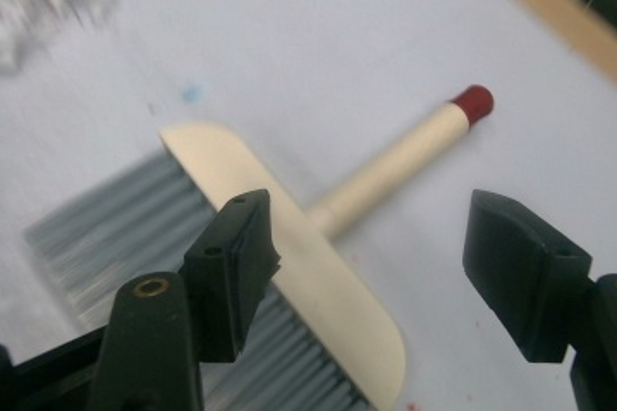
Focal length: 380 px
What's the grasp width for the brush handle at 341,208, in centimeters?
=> Approximately 2.1 centimeters.
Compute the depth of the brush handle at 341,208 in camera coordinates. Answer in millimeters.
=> Approximately 198 millimeters.
